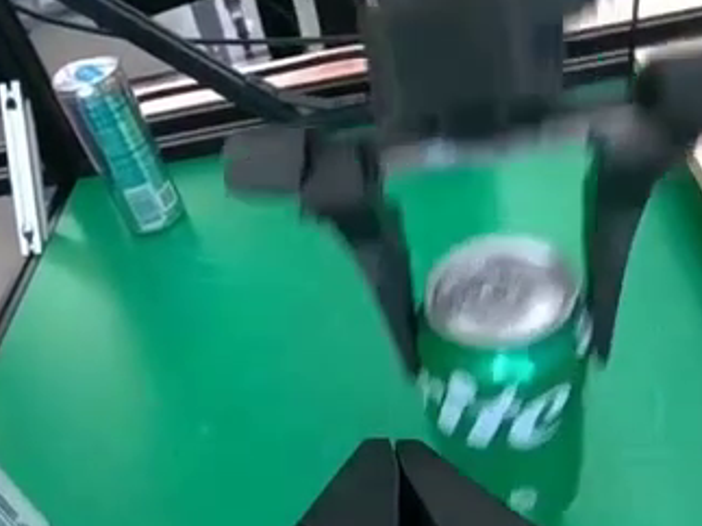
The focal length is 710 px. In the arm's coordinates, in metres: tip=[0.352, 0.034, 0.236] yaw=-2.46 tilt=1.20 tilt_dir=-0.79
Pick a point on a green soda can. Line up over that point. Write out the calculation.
Green soda can: at (507, 379)
Going straight down, the gripper lands: below the picture
Error right in the picture ≈ 0.030 m
Error up in the picture ≈ 0.105 m
Picture right, in the arm's axes = (cos(yaw), sin(yaw)) = (cos(-2.46), sin(-2.46)) = (-0.777, -0.630)
Picture up, in the arm's axes = (-sin(yaw), cos(yaw)) = (0.630, -0.777)
Move = error right · picture right + error up · picture up = 0.030 · (-0.777, -0.630) + 0.105 · (0.630, -0.777) = (0.043, -0.100) m
New position = tip + move = (0.352, 0.034) + (0.043, -0.100) = (0.395, -0.066) m
Length of the move = √(0.043² + (-0.100)²) = 0.109 m
Lined up already (within 0.02 m)? 0.109 ≥ 0.02, so no
